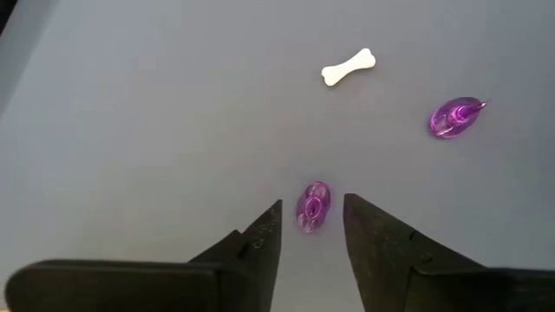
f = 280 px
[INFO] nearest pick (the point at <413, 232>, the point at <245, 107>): The point at <413, 232>
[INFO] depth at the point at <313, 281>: 12.9 cm
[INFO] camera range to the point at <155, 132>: 14.6 cm
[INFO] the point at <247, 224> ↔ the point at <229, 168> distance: 2.9 cm
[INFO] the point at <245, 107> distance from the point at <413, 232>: 9.6 cm
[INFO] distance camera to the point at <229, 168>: 13.9 cm
